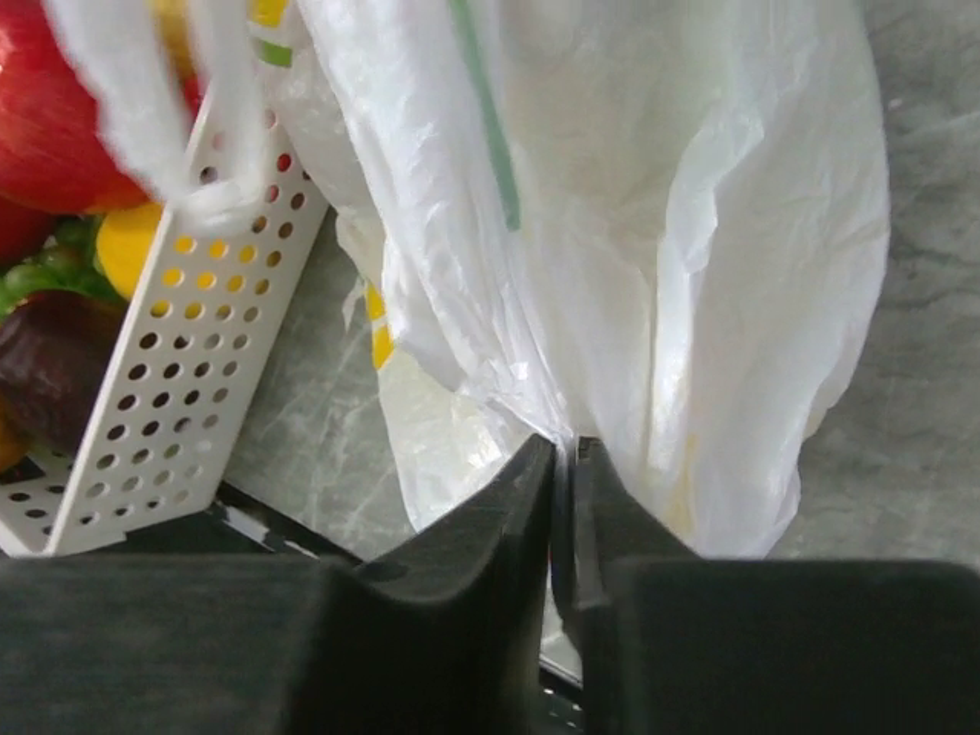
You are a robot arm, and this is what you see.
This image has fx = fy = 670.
The dark purple fruit at (43,356) is the target; the vertical direction the bag at (619,152) needs to travel in the image is down.
The horizontal direction the bag at (619,152) must move in the image to reach the dark purple fruit at (43,356) is left.
toward the bag at (619,152), the camera-relative depth direction for the dark purple fruit at (43,356): closer
